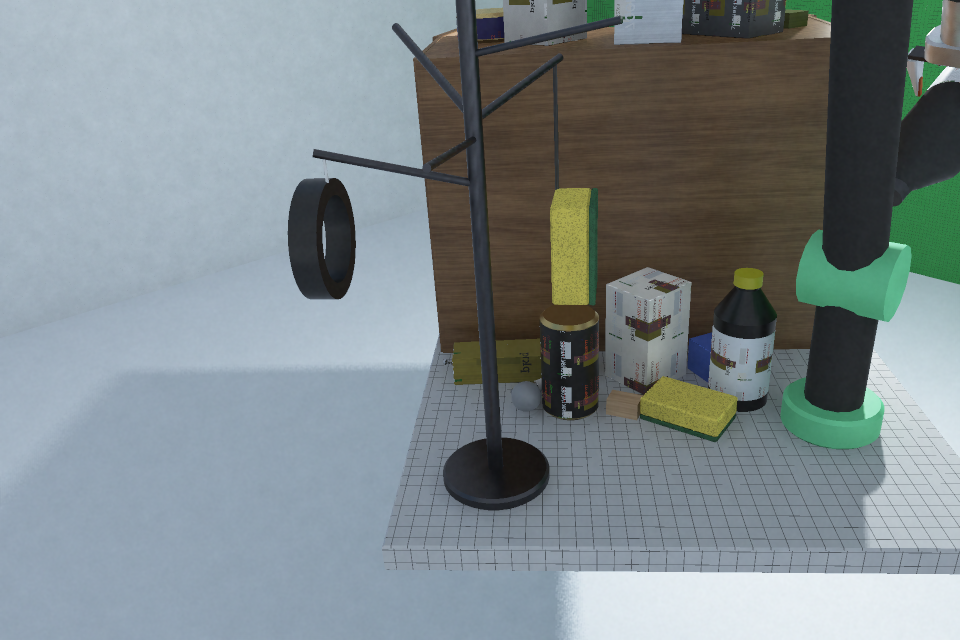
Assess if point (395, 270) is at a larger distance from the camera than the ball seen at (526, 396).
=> yes
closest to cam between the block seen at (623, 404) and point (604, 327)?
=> the block seen at (623, 404)
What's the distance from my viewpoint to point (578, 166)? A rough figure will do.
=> 93 cm
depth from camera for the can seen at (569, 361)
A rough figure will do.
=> 86 cm
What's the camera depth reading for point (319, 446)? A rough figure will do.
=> 253 cm
